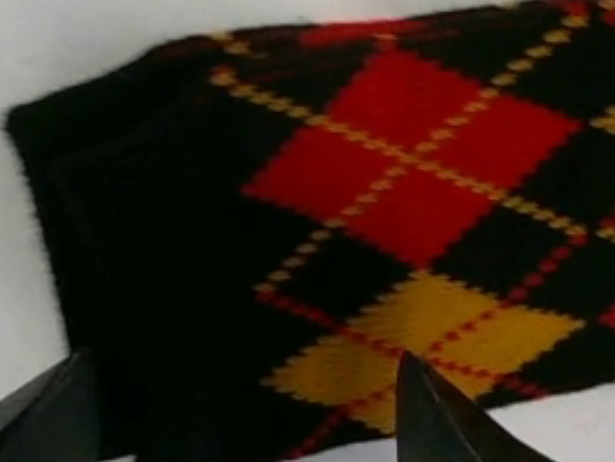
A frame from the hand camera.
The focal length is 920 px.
Prompt: What's the distance to the spot at pixel <328, 77> from the camera position? Give it in inches. A rough figure will do.
Response: That's 6 in.

Prompt: What's the distance to the spot at pixel <418, 1> from the camera position? Give it in inches. A rough figure will do.
Response: That's 6 in.

Prompt: What's the distance to the spot at pixel <63, 395> from the camera position? Give it in inches. A rough figure will do.
Response: That's 5 in.

Prompt: What's the distance to the spot at pixel <437, 228> from the camera position? Give it in inches. A rough figure will do.
Response: That's 6 in.

Prompt: What's the distance to the spot at pixel <200, 356> from the camera position? Give it in inches. A rough figure will do.
Response: That's 6 in.

